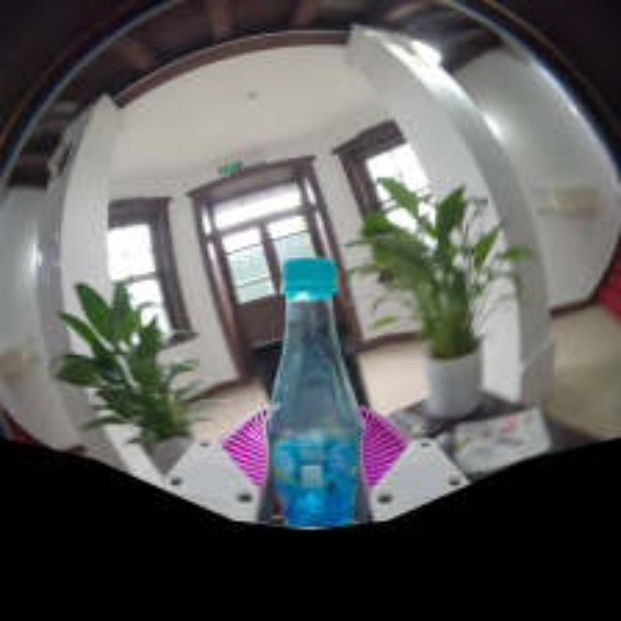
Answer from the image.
Question: What is the distance between the camera and the spot at pixel (322,131), in m? Return JSON.
Answer: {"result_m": 2.87}

Question: Out of the spot at pixel (217,117) and the white pot at pixel (450,383), which one is the farther away? Return JSON.
Answer: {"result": "spot at pixel (217,117)"}

Question: The white pot at pixel (450,383) to the bigger plant at pixel (436,256), how far, in m? Return JSON.
Answer: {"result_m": 0.27}

Question: Where along the depth axis is the bigger plant at pixel (436,256), counting from the camera, in m? Return JSON.
Answer: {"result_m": 0.45}

Question: Along the viewing direction, how far away is the spot at pixel (248,217), in m? Return JSON.
Answer: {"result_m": 3.50}

Question: Farther one, the spot at pixel (250,317) or the spot at pixel (331,112)? Return JSON.
Answer: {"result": "spot at pixel (250,317)"}

